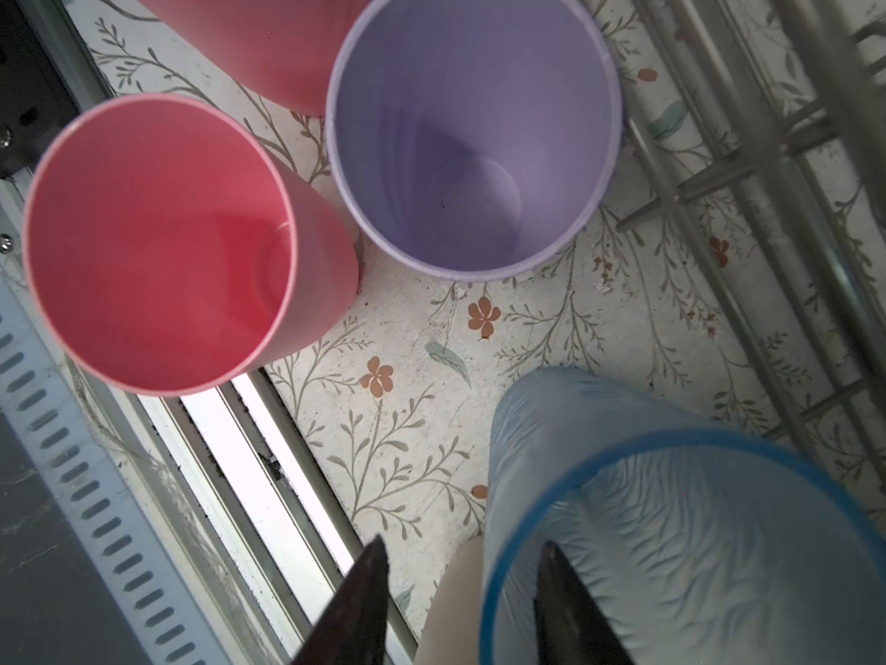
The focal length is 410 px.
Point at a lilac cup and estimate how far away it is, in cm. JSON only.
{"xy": [481, 204], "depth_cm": 21.2}
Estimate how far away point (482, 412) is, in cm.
22.0
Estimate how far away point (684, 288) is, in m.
0.21
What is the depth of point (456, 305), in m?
0.22
